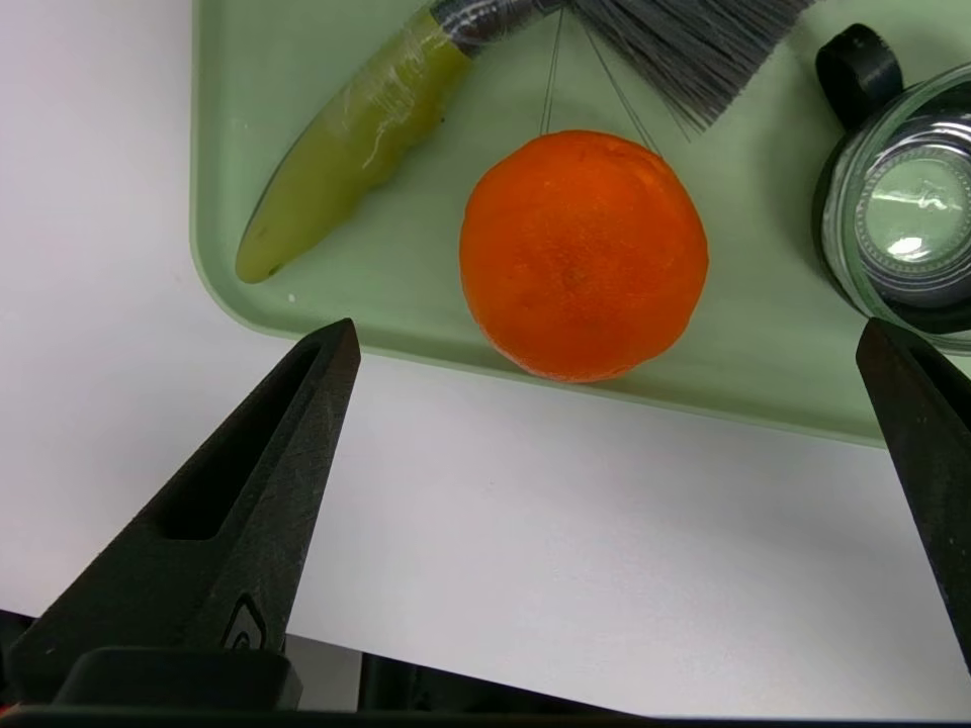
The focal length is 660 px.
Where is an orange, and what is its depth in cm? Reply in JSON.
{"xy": [582, 246], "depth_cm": 16.7}
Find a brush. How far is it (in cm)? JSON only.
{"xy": [694, 43], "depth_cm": 18.6}
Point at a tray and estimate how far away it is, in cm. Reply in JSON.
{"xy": [758, 367], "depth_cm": 23.7}
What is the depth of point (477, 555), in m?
0.273
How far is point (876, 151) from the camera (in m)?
0.172
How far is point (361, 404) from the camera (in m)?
0.265
